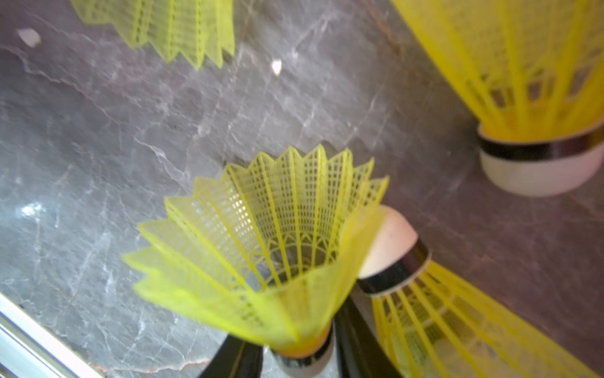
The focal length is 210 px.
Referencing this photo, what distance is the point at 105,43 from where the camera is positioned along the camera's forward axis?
0.277 ft

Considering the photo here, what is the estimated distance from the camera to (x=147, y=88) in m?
0.086

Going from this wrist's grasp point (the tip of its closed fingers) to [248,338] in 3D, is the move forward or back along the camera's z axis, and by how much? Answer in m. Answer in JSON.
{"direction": "back", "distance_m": 0.027}

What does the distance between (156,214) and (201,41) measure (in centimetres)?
7.1

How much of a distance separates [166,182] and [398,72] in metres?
0.104

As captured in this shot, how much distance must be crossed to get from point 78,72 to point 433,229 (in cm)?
16.0

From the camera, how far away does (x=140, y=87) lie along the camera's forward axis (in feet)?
0.284

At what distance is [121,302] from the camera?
10.7 cm

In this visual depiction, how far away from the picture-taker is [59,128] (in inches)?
3.63

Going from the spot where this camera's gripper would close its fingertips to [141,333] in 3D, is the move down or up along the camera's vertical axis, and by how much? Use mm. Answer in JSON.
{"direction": "down", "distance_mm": 21}

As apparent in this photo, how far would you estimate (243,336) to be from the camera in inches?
2.68

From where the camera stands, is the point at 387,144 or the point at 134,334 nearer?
the point at 387,144

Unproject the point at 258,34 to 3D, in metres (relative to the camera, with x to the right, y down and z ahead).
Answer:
(-0.015, -0.053, 0.080)

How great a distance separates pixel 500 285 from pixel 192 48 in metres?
0.157

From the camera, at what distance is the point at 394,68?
79 mm

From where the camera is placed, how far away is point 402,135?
0.083 m

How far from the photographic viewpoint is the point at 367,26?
77mm

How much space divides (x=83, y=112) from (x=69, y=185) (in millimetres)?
33

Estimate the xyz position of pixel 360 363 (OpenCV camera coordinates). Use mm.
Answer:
(18, 48, 60)

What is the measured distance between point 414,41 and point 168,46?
0.304ft

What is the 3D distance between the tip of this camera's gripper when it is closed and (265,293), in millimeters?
44

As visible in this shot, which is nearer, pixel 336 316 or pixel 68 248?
pixel 336 316

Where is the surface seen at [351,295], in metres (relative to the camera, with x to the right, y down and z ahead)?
(0.025, 0.047, 0.097)

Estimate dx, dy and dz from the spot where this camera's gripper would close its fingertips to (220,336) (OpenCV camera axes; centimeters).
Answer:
(-4.0, 2.0, 1.1)

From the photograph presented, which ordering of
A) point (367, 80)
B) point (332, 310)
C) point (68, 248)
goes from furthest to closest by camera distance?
1. point (68, 248)
2. point (367, 80)
3. point (332, 310)

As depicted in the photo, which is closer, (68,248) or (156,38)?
(156,38)

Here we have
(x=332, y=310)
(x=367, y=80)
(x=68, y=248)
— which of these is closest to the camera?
(x=332, y=310)
